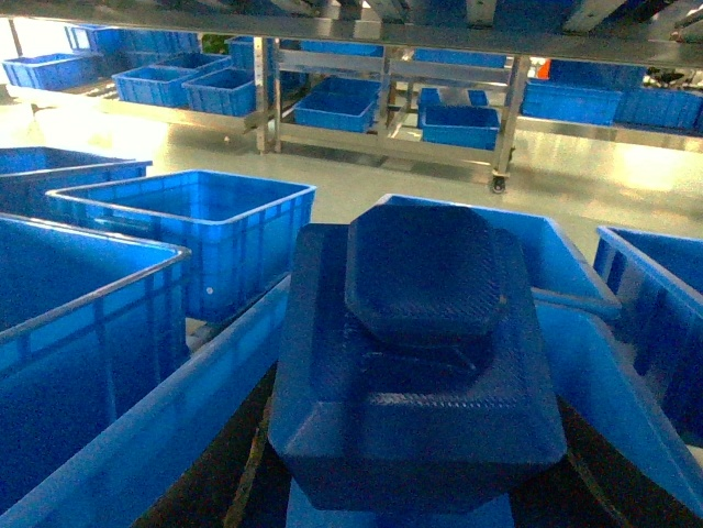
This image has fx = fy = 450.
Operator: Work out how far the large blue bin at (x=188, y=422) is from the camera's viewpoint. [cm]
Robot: 29 cm
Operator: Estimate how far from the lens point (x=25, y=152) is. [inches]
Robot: 44 in
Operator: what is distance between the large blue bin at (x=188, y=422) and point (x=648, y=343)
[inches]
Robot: 24 in
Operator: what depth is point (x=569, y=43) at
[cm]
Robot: 70 cm
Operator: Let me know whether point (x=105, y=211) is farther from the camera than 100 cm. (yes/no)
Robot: no
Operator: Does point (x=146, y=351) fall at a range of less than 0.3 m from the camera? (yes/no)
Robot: no
